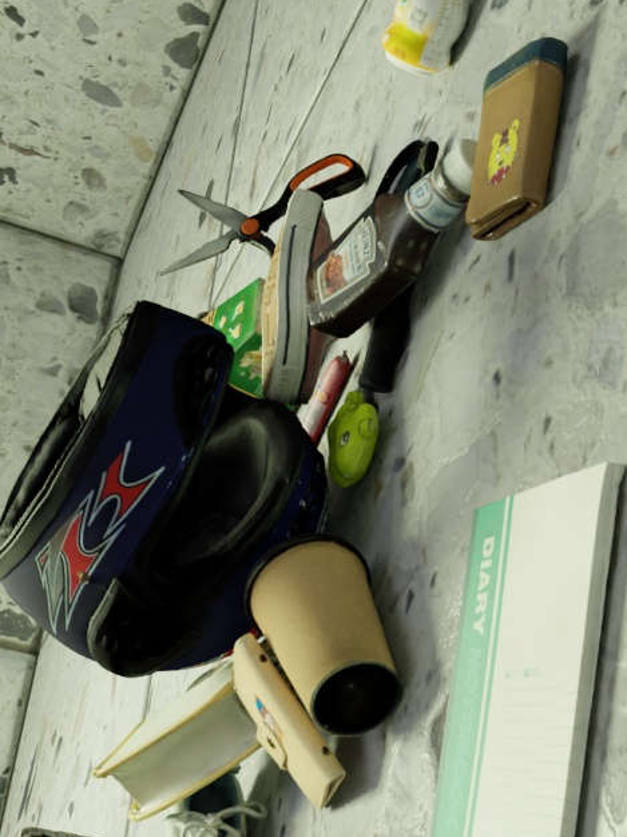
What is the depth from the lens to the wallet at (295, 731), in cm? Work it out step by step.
Edge pixels: (232, 654), (332, 796)
Real span across the view ~ 12.0 cm
Span in the image = sqrt((332 - 232)**2 + (796 - 654)**2) = 174 px
Focal length ~ 1230 px
Distance from the camera = focal length * real span / span in the image = 1230 * 12.0 / 174 = 84.8 cm
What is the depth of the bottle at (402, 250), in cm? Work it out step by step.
Edge pixels: (476, 143), (309, 320)
Real span across the view ~ 18.4 cm
Span in the image = sqrt((476 - 309)**2 + (320 - 143)**2) = 243 px
Distance from the camera = focal length * real span / span in the image = 1230 * 18.4 / 243 = 93.1 cm
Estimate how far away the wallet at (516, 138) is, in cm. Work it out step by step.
Edge pixels: (530, 42), (503, 235)
Real span across the view ~ 13.0 cm
Span in the image = sqrt((530 - 503)**2 + (235 - 42)**2) = 195 px
Distance from the camera = focal length * real span / span in the image = 1230 * 13.0 / 195 = 82.0 cm
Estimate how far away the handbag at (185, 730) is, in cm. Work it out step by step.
Edge pixels: (92, 775), (233, 663)
Real span across the view ~ 14.7 cm
Span in the image = sqrt((233 - 92)**2 + (775 - 663)**2) = 180 px
Distance from the camera = focal length * real span / span in the image = 1230 * 14.7 / 180 = 100.5 cm
